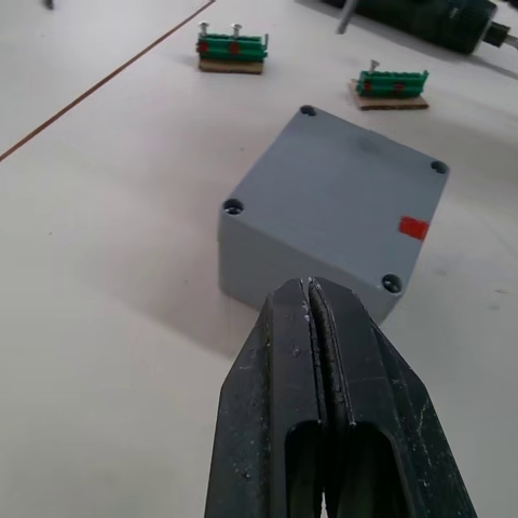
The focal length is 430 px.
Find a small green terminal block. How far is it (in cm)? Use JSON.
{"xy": [393, 85], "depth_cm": 28.3}
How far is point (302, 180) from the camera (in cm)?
16.6
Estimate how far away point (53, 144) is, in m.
0.233
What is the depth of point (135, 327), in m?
0.180
